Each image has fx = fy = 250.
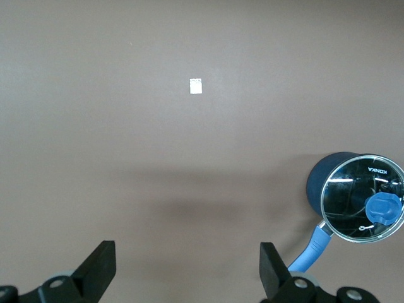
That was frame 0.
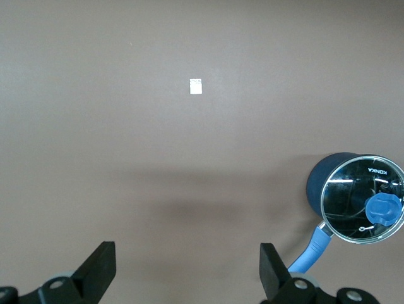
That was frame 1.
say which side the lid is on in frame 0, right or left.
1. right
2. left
1
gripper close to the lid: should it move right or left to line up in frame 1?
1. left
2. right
2
